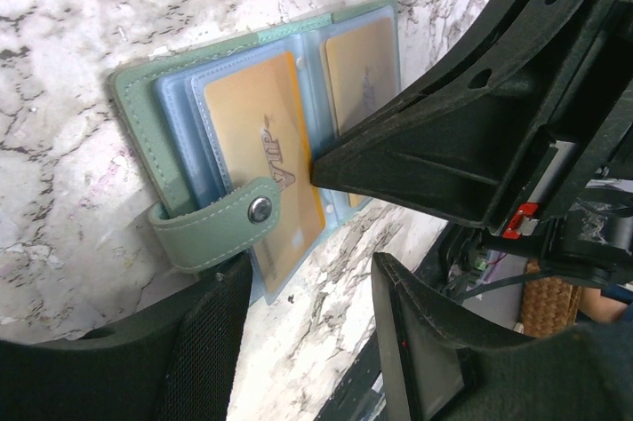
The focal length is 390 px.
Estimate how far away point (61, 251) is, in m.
0.109
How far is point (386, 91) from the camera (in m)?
0.213
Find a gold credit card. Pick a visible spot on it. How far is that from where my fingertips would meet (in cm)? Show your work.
Where the fingertips would meet: pixel (311, 260), depth ≈ 14.9 cm
Gold credit card: pixel (254, 103), depth ≈ 14.4 cm
Ahead = object depth - fingertip depth = 14.4 - 14.9 = -0.5 cm
Right of the fingertips ≈ -2.1 cm
Down from the fingertips ≈ -6.0 cm
Total distance = √(ahead² + right² + down²) = √((-0.5)² + (-2.1)² + (-6.0)²) = 6.4 cm
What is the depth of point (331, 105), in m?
0.180
